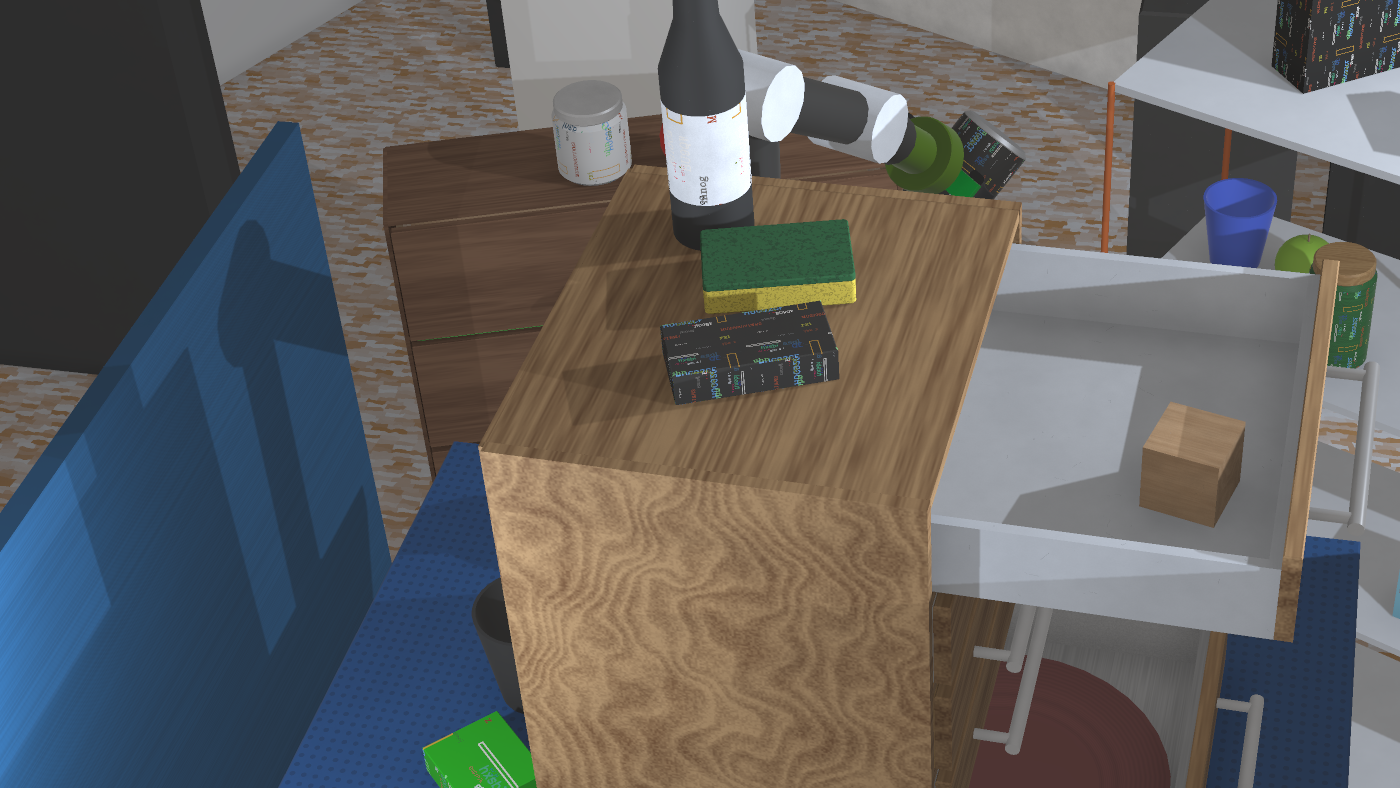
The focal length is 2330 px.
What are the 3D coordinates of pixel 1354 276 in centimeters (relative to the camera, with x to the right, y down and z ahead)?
(71.3, -12.8, 254.3)

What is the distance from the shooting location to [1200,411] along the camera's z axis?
1.56 meters

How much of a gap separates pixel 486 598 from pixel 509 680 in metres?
0.07

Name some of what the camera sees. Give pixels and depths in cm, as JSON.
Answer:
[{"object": "sponge", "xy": [777, 266], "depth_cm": 162.8}]

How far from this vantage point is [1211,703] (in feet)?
5.87

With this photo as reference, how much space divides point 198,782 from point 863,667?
27.53 inches

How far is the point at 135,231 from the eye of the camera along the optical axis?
3637 millimetres

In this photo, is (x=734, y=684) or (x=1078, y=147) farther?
(x=1078, y=147)

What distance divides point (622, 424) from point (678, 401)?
4.1 centimetres

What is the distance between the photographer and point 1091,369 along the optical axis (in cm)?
168.6

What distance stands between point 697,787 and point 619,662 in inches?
5.03

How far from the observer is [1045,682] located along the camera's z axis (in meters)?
1.90

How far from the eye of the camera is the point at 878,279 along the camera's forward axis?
165.1cm

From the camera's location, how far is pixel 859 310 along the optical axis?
1.62 m

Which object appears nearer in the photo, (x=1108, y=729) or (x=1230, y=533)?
(x=1230, y=533)

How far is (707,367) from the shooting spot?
1546 millimetres

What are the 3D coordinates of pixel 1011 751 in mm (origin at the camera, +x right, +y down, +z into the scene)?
(227, 261, 1704)

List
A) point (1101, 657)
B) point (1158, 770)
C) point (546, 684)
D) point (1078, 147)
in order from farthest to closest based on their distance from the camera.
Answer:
point (1078, 147)
point (1101, 657)
point (1158, 770)
point (546, 684)
